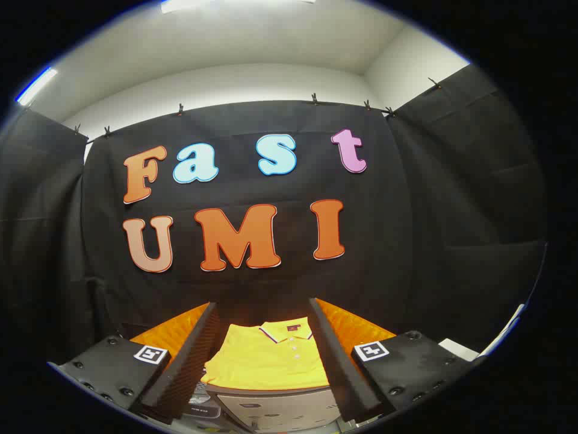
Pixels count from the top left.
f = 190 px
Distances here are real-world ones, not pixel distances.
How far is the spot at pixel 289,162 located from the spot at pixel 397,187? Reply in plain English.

They're about 677 millimetres apart.

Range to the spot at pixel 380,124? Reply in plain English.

Depth: 1071 millimetres.

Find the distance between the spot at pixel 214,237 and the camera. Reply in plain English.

It's about 821 millimetres away.

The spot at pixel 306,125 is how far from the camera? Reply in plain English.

Approximately 970 millimetres.

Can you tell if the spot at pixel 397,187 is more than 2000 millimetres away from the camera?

No

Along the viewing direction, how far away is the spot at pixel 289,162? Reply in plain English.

It's roughly 924 millimetres from the lens.

